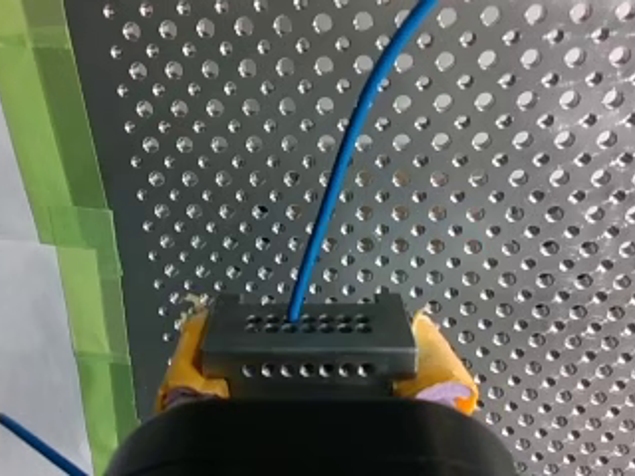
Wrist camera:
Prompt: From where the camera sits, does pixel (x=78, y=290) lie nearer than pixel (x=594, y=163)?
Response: no

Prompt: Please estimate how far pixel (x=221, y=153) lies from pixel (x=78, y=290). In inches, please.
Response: 5.5 inches

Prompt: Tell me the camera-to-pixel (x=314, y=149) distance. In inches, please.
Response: 12.8 inches

